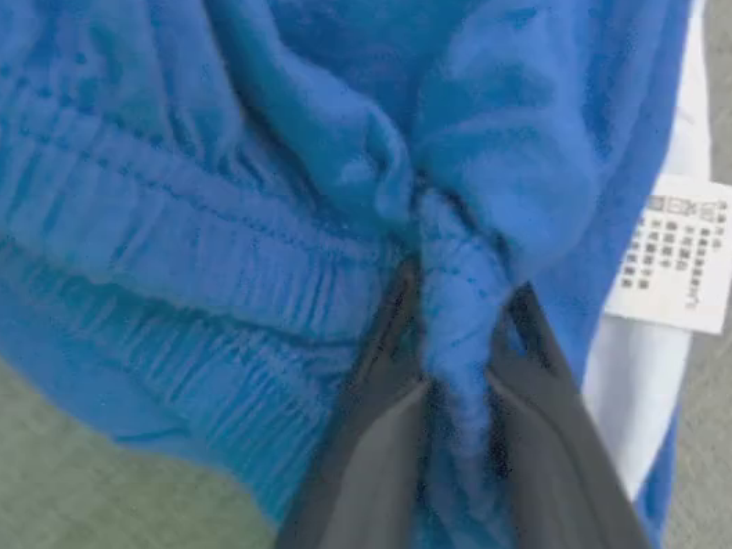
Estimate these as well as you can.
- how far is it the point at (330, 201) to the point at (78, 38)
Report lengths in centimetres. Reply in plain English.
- Somewhere around 4.3 centimetres.
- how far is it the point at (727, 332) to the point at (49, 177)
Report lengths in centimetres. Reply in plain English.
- Somewhere around 13.3 centimetres.
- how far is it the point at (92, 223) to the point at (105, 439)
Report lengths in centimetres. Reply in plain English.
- Somewhere around 3.8 centimetres.
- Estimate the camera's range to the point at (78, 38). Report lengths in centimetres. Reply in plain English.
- Close to 9.9 centimetres.
